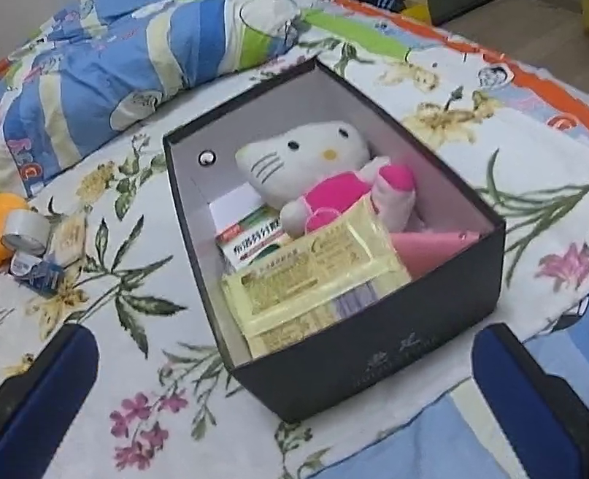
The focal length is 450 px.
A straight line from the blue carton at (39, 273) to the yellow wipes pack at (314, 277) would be 438 mm long.
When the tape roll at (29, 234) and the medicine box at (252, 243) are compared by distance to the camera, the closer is the medicine box.
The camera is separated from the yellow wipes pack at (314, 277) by 345 mm.
